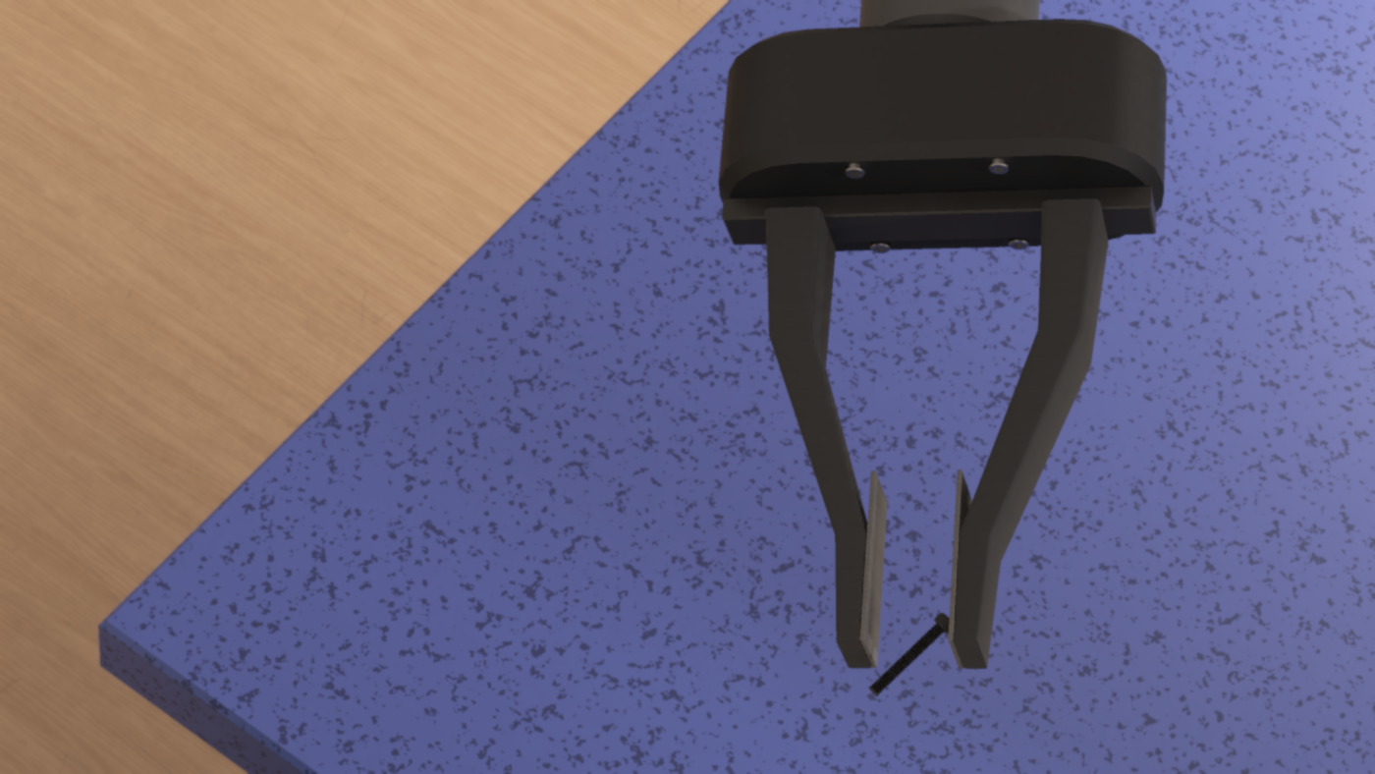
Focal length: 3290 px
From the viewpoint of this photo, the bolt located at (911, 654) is 29.0 inches away.
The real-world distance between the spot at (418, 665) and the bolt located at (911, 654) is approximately 13.6 inches.
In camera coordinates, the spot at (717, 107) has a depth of 47.4 inches.
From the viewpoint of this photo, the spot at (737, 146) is 30.8 inches away.
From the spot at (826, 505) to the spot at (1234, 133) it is 20.6 inches.
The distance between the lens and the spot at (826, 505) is 29.5 inches.
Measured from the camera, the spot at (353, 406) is 43.6 inches away.
